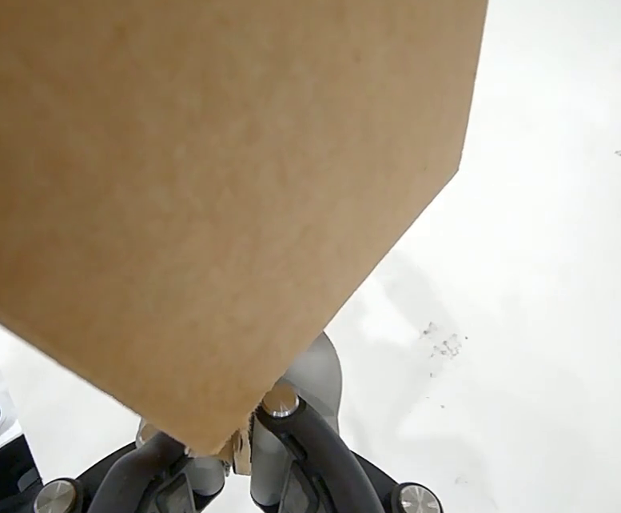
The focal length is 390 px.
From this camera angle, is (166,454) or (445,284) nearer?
(166,454)

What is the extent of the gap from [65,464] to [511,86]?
41.8 centimetres

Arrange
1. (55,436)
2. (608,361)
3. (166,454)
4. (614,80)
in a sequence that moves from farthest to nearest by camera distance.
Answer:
1. (614,80)
2. (55,436)
3. (608,361)
4. (166,454)

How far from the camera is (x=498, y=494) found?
0.676ft

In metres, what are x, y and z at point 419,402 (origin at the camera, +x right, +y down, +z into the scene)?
(0.063, 0.088, 0.228)

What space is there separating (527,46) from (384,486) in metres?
0.332

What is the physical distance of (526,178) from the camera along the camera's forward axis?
270mm

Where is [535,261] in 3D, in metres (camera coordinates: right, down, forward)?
(0.134, 0.004, 0.250)

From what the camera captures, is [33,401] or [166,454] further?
[33,401]

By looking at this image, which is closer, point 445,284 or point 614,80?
point 445,284

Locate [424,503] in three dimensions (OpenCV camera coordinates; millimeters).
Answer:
(22, 48, 71)

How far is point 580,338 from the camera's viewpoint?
0.231 m

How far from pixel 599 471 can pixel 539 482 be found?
0.032 meters

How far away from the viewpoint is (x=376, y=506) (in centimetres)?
6.5

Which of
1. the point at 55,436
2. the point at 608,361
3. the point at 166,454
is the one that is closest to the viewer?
the point at 166,454

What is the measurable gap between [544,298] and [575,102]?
141 mm

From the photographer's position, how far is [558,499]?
20.2cm

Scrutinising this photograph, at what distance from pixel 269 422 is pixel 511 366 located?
0.197 metres

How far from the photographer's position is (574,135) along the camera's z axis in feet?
0.904

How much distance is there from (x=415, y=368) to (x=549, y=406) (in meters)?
0.075

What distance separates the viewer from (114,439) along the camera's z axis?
0.788ft

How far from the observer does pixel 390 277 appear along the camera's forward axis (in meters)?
0.258

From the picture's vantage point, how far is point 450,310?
0.805 feet
